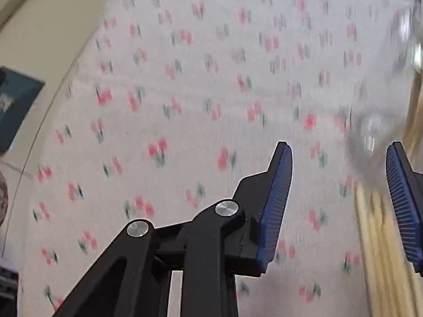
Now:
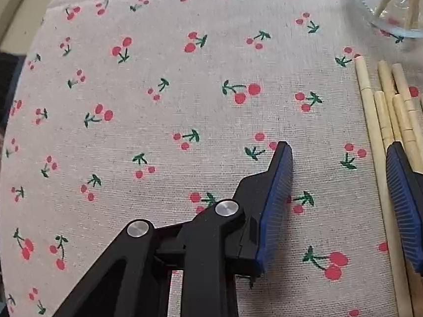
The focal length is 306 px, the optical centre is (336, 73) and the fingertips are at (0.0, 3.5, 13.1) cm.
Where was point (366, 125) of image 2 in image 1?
[361, 242]
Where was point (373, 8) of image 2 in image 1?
[372, 150]
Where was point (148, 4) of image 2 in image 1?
[181, 112]
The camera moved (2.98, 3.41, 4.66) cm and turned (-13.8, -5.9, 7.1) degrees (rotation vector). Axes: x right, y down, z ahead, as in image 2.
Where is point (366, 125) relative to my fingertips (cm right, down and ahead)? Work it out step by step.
Match in image 1: (361, 242)
Lens distortion: too large to triangulate
Estimated depth ≈ 14.2 cm
Right of the camera = (x - centre x) * depth / focal length = (366 - 336) * 14.2 / 306 = 1.4 cm
Down from the camera = (y - centre y) * depth / focal length = (125 - 73) * 14.2 / 306 = 2.4 cm
From the fingertips = (right, down, depth) - fingertips = (1.4, 2.4, 14.2) - (0.0, 3.5, 13.1) = (1.4, -1.1, 1.1) cm
Would the fingertips close on that exact spot? maybe
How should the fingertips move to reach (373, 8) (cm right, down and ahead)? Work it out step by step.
Match in image 1: (372, 150)
Lens distortion: small
Without the rotation = (372, 150) rotated by (13.8, 5.9, -7.1) degrees = (408, 69)
Shift in y = 69 - 8 = 61 px
Pixels from centre = 69 - 73 = -4 px
Depth = (focal length * move down - pixels from centre * move ahead) / shift = (306 * 3.41 - (-4) * 4.66) / 61 = (1043.46 - (-18.64)) / 61 = 1062.1 / 61 = 17.4 cm
Right of the camera = (x - centre x) * depth / focal length = (373 - 336) * 17.4 / 306 = 2.1 cm
Down from the camera = (y - centre y) * depth / focal length = (8 - 73) * 17.4 / 306 = -3.7 cm
From the fingertips = (right, down, depth) - fingertips = (2.1, -3.7, 17.4) - (0.0, 3.5, 13.1) = (2.1, -7.2, 4.3) cm
Would the fingertips close on that exact spot? no
